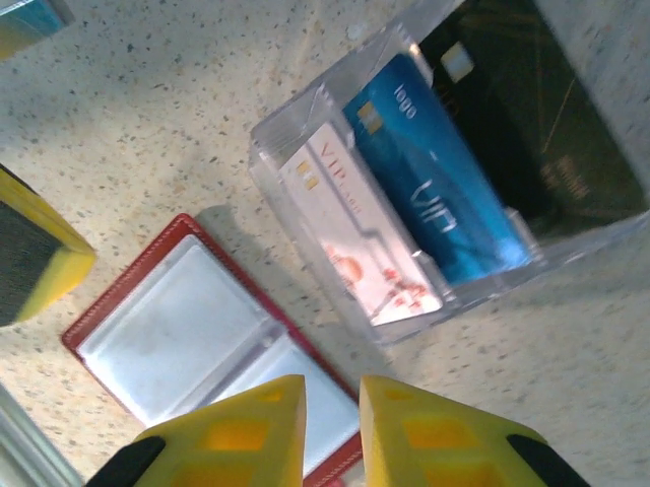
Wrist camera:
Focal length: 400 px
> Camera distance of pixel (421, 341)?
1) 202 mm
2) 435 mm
1
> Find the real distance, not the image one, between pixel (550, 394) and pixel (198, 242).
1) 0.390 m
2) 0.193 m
2
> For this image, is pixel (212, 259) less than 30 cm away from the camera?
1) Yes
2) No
1
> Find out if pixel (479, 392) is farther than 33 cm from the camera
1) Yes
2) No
2
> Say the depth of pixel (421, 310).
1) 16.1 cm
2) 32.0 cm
1
